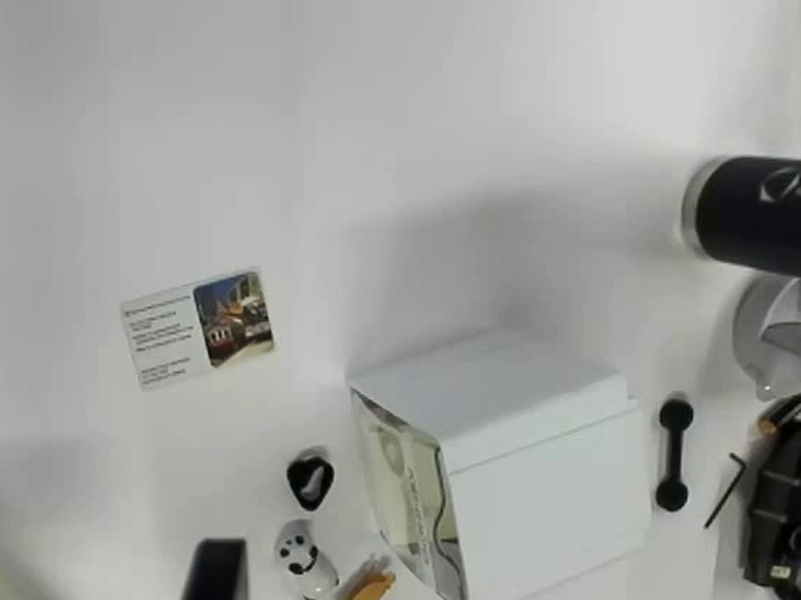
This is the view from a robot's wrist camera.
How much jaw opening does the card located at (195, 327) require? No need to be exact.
About 0.05 m.
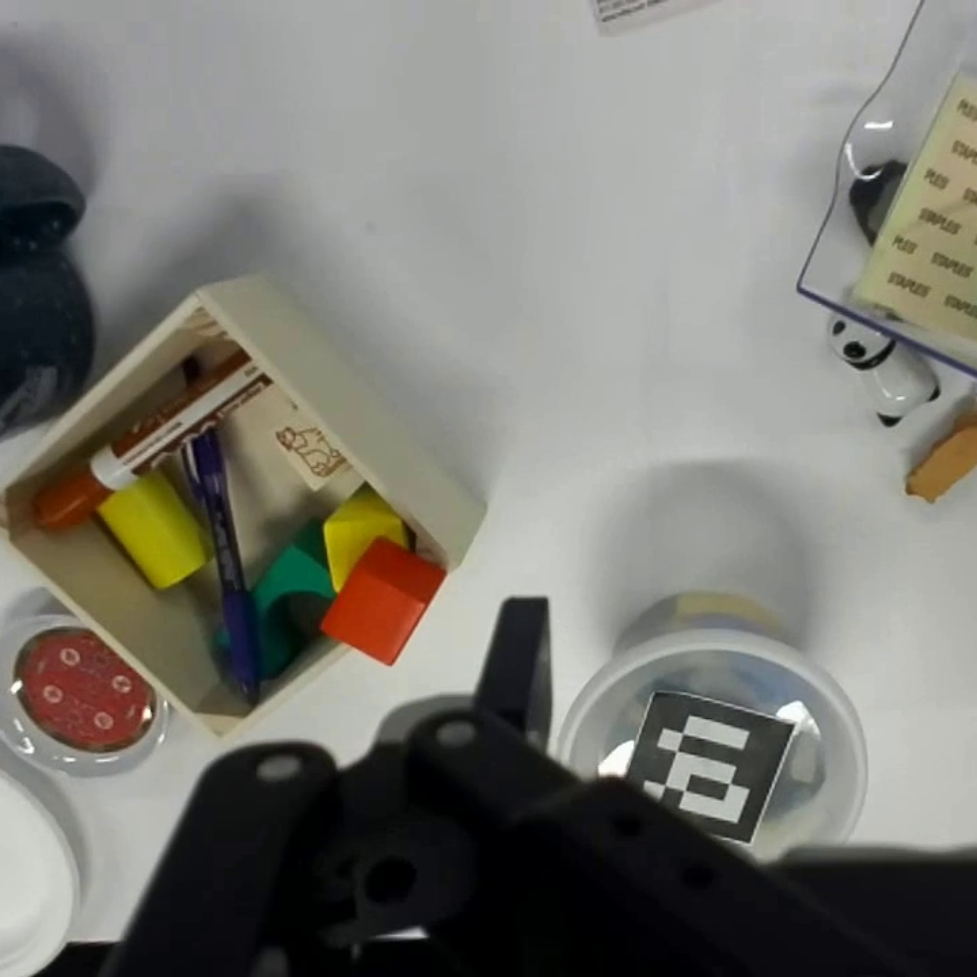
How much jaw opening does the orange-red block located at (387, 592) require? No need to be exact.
About 0.03 m.
